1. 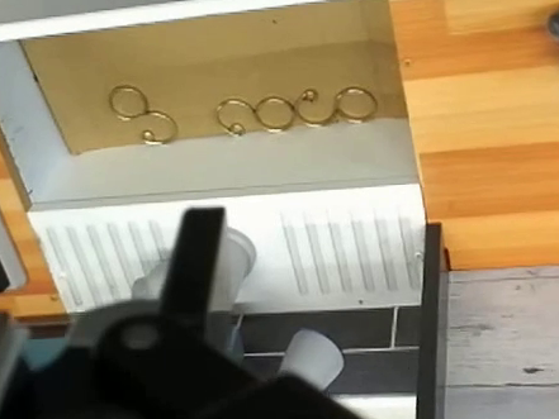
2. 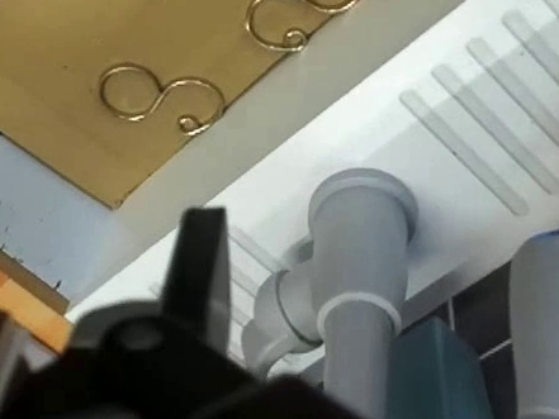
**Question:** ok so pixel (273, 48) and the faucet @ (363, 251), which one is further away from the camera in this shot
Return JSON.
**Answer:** {"estimate": "pixel (273, 48)"}

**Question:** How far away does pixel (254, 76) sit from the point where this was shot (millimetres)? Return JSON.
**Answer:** {"estimate_mm": 509}

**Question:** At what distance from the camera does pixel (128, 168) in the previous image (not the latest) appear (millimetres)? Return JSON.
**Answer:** {"estimate_mm": 807}

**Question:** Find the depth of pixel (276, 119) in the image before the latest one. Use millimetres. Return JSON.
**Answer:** {"estimate_mm": 796}

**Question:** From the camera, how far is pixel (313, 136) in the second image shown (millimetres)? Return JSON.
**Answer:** {"estimate_mm": 408}

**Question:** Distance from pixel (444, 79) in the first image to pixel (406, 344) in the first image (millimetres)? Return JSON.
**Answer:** {"estimate_mm": 212}

